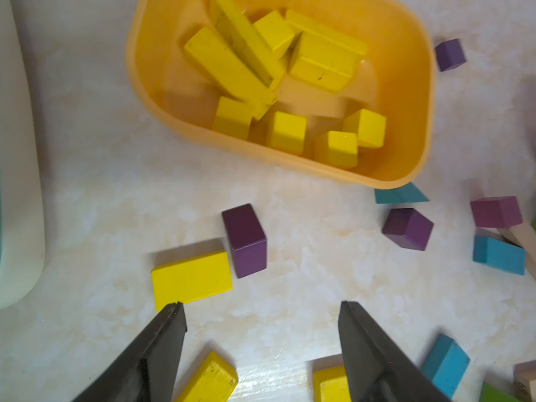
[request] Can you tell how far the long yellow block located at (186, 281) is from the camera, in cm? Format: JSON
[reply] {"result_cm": 19.2}
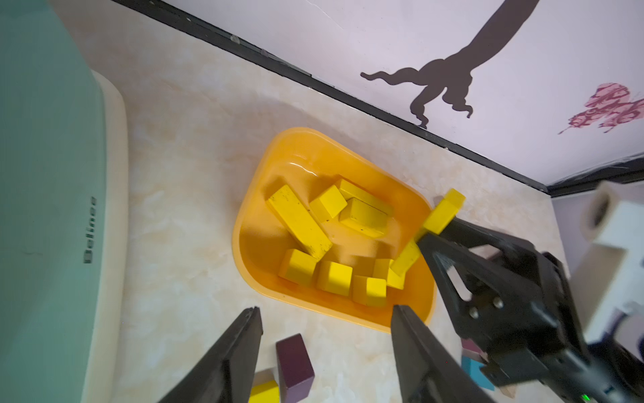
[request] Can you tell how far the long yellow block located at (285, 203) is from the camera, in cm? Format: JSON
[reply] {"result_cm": 26.1}
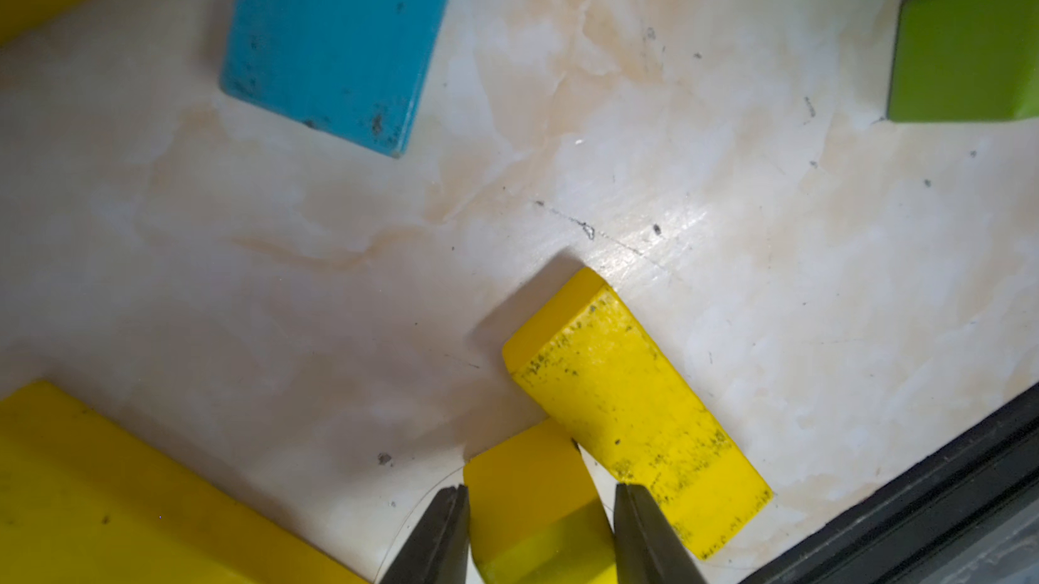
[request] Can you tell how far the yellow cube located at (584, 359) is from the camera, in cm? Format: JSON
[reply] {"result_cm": 9.8}
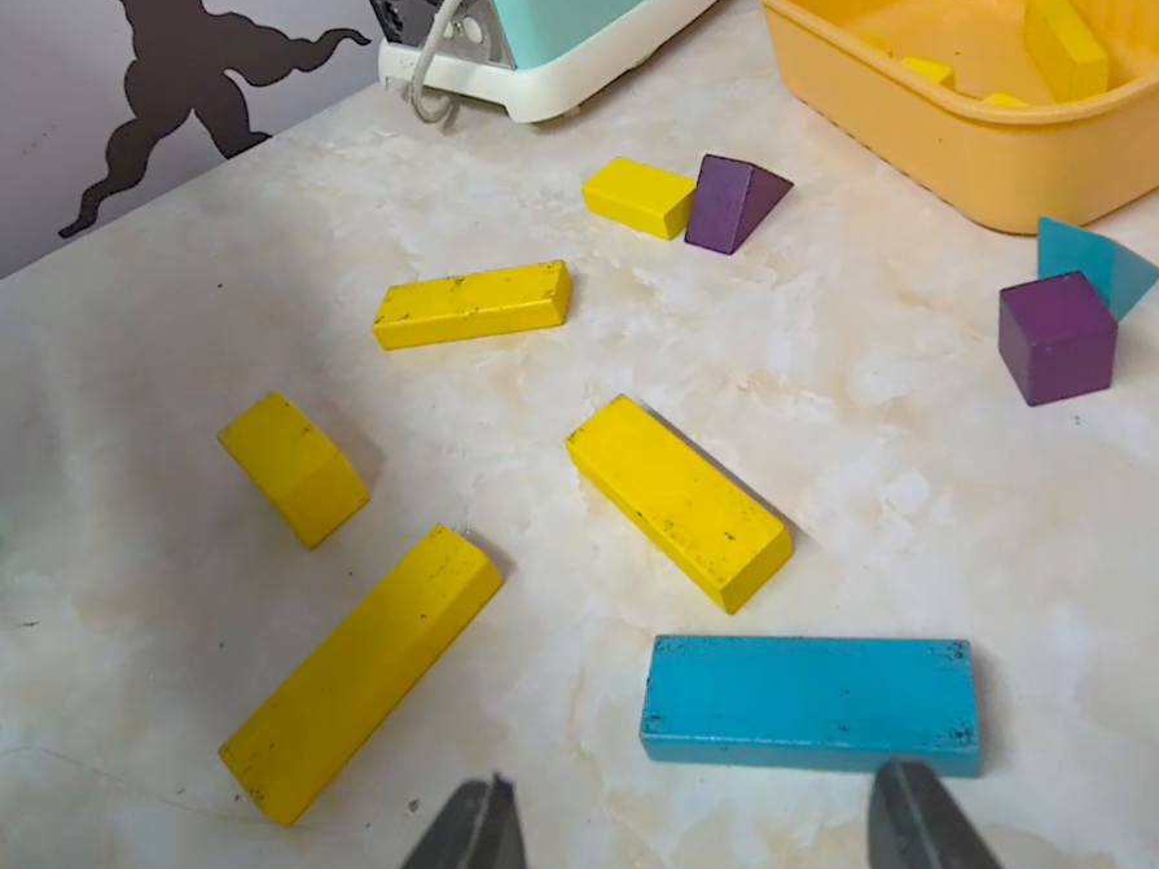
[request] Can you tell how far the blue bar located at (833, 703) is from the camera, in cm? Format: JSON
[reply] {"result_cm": 23.6}
